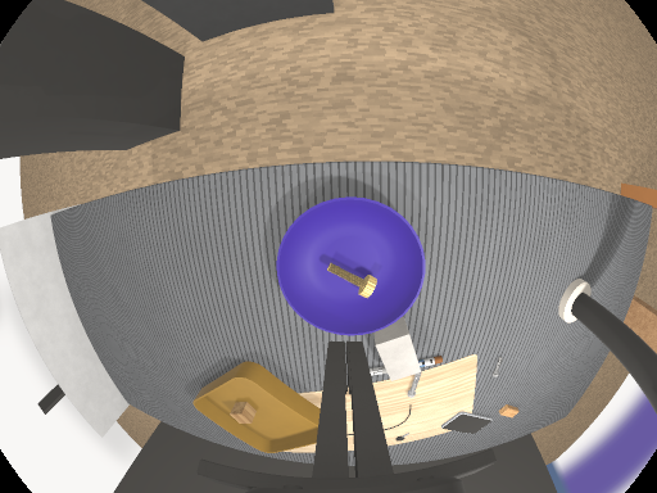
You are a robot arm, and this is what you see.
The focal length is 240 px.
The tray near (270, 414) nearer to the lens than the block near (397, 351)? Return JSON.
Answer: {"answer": false}
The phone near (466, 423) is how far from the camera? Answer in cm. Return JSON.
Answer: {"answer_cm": 39.5}
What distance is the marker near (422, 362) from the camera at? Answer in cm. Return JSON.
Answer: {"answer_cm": 34.5}
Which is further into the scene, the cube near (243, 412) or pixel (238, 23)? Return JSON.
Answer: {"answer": "pixel (238, 23)"}
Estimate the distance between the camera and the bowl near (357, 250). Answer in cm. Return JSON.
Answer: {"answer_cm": 30.8}
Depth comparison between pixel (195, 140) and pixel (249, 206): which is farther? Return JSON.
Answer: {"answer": "pixel (195, 140)"}
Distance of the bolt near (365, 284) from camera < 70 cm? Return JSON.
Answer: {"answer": true}
